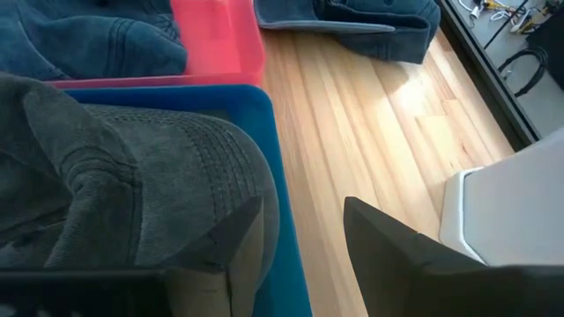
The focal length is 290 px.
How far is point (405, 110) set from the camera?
316 millimetres

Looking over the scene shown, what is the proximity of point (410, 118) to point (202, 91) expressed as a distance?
0.751 feet

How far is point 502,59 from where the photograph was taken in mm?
1867

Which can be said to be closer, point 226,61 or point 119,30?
point 119,30

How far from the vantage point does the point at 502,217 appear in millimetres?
201

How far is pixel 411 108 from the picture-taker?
1.047 feet

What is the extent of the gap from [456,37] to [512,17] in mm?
2418

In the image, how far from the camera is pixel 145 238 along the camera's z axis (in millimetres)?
127

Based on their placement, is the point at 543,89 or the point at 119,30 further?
the point at 543,89

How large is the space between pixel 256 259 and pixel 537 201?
0.19 m

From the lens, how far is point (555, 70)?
1797 millimetres

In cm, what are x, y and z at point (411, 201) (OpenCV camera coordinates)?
(12.6, 3.9, 27.0)

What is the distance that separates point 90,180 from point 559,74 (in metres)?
2.54

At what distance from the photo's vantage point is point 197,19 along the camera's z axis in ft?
1.03

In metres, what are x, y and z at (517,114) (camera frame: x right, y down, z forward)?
(0.271, -0.051, 0.320)

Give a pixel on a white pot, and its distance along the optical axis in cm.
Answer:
[510,219], 19.4 cm

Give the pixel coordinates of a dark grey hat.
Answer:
(105, 176)

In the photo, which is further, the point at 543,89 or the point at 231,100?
the point at 543,89

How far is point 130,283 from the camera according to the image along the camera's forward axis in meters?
0.03
